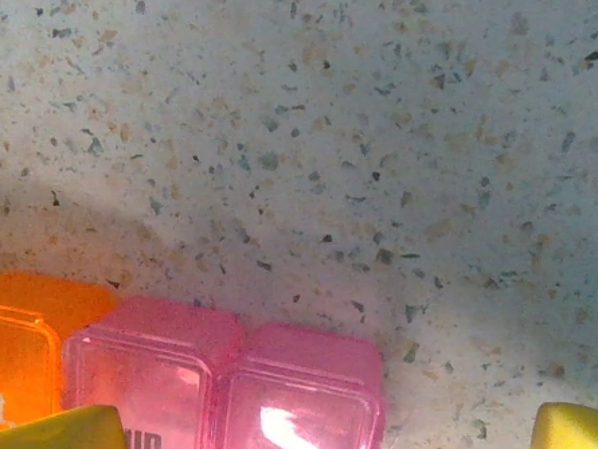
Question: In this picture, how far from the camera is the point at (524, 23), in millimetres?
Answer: 89

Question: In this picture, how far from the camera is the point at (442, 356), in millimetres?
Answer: 105

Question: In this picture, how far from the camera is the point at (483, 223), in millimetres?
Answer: 98

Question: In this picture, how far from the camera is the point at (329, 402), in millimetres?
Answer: 89

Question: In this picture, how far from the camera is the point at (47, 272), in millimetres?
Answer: 118

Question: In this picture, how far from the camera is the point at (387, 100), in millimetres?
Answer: 96

